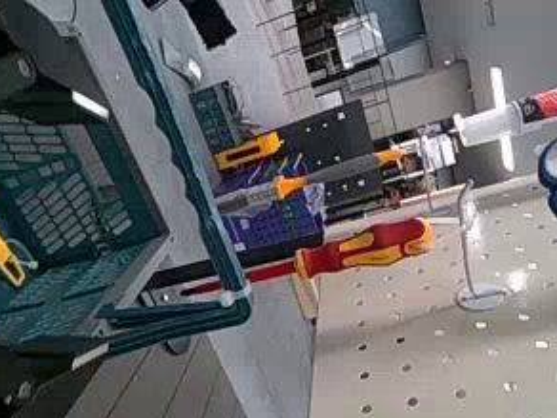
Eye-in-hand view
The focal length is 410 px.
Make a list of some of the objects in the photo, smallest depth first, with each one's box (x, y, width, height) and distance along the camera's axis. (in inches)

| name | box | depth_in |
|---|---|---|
| orange gray screwdriver | [181, 218, 254, 78] | 11.5 |
| orange gray screwdriver | [216, 149, 188, 67] | 18.6 |
| yellow utility knife | [216, 132, 68, 38] | 118.5 |

